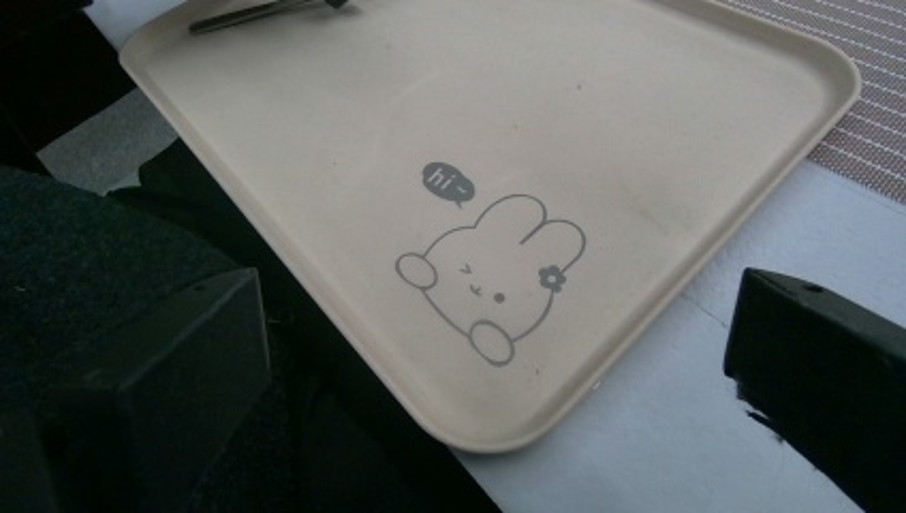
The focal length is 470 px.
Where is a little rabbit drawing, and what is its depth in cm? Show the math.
Location: (492, 278)
Opposite edges: (444, 320), (545, 219)
Apparent span = sqrt((545 - 444)^2 + (320 - 219)^2) = 143 px
True span: about 6.5 cm
Depth = focal length * true span / apparent span = 470 * 6.5 / 143 = 21.4 cm
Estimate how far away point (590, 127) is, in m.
0.237
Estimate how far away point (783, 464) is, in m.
0.152
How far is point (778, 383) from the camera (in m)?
0.082
